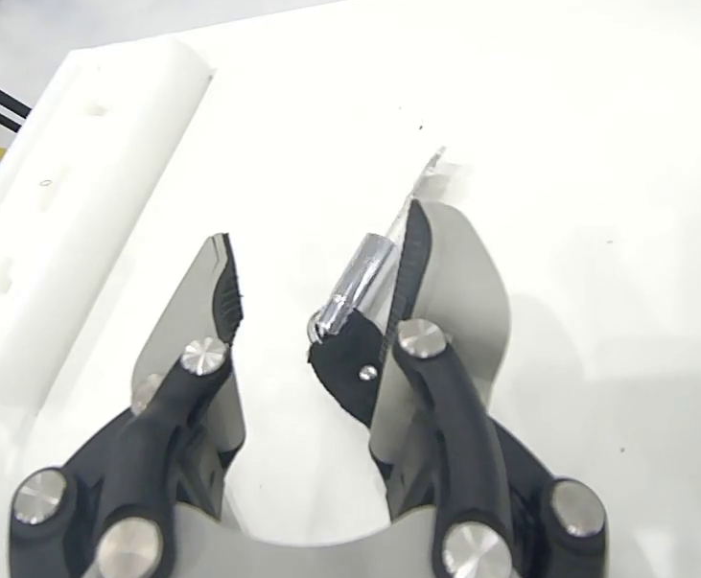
Which is the closer of the two, the spot at column 449, row 292 or the spot at column 511, row 186? Reply in plain English.
Of the spot at column 449, row 292 and the spot at column 511, row 186, the shallower in depth is the spot at column 449, row 292.
Which is the closer of the two, the spot at column 529, row 444 or the spot at column 496, row 349? Reply in plain English.
Of the spot at column 529, row 444 and the spot at column 496, row 349, the shallower in depth is the spot at column 496, row 349.
Which is the closer of the two, the spot at column 509, row 531 or the spot at column 247, row 255? Reply in plain English.
Of the spot at column 509, row 531 and the spot at column 247, row 255, the shallower in depth is the spot at column 509, row 531.
I'd like to know the distance between the spot at column 511, row 186 and the spot at column 496, row 349. (in centimeters) Reply in plain English.
distance from the spot at column 511, row 186 to the spot at column 496, row 349 is roughly 12.3 cm
Camera distance of the spot at column 424, row 397 (centimeters)? Reply in plain English.
Seen from the camera, the spot at column 424, row 397 lies at a depth of 8.1 cm.
What is the direct line distance between the spot at column 509, row 531 and the spot at column 247, row 255 (centimeters)? Reply in plain English.
The distance of the spot at column 509, row 531 from the spot at column 247, row 255 is about 22.8 cm.
